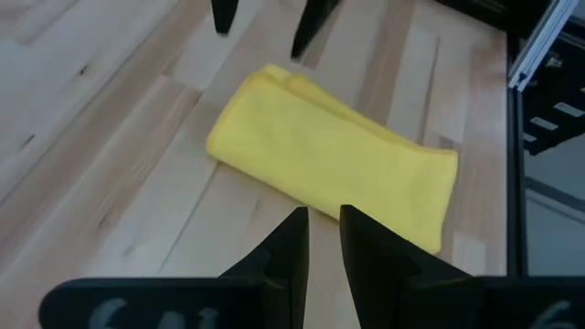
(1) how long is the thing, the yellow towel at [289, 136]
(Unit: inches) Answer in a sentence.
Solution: End to end, the yellow towel at [289, 136] spans about 8.0 inches.
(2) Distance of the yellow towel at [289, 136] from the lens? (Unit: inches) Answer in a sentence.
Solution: Seen from the camera, the yellow towel at [289, 136] lies at a depth of 9.9 inches.
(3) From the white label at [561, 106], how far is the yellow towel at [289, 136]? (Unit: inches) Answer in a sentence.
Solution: distance from the white label at [561, 106] to the yellow towel at [289, 136] is roughly 19.7 inches
